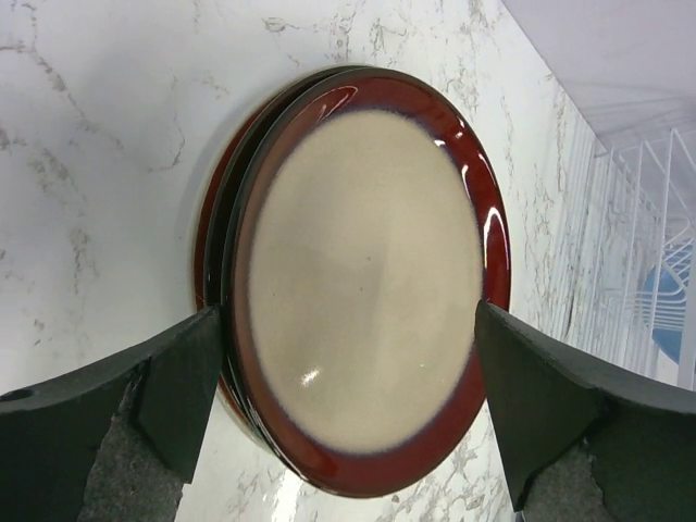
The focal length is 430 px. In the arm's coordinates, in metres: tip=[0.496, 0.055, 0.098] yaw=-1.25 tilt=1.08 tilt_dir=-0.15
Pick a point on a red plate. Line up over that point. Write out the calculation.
Red plate: at (344, 473)
Going straight down, the gripper lands at: (275, 307)
Error right in the image ~ 0.033 m
Error up in the image ~ -0.081 m
Image right, in the arm's axes = (cos(yaw), sin(yaw)) = (cos(-1.25), sin(-1.25)) = (0.315, -0.949)
Image up, in the arm's axes = (-sin(yaw), cos(yaw)) = (0.949, 0.315)
Move = error right * image right + error up * image up = 0.033 * (0.315, -0.949) + (-0.081) * (0.949, 0.315) = (-0.066, -0.057) m
New position = tip + move = (0.496, 0.055) + (-0.066, -0.057) = (0.430, -0.002) m
Distance to move = sqrt((-0.066)**2 + (-0.057)**2) = 0.087 m
Lined up before the move (within 0.02 m)? 0.087 >= 0.02, so no
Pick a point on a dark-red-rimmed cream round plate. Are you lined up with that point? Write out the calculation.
Dark-red-rimmed cream round plate: at (365, 247)
Going straight down, the gripper lands at: (275, 307)
Error right in the image ~ 0.055 m
Error up in the image ~ 0.029 m
Image right, in the arm's axes = (cos(yaw), sin(yaw)) = (cos(-1.25), sin(-1.25)) = (0.315, -0.949)
Image up, in the arm's axes = (-sin(yaw), cos(yaw)) = (0.949, 0.315)
Move = error right * image right + error up * image up = 0.055 * (0.315, -0.949) + 0.029 * (0.949, 0.315) = (0.045, -0.043) m
New position = tip + move = (0.496, 0.055) + (0.045, -0.043) = (0.541, 0.012) m
Distance to move = sqrt(0.045**2 + (-0.043)**2) = 0.062 m
Lined up (within 0.02 m)? 0.062 >= 0.02, so no
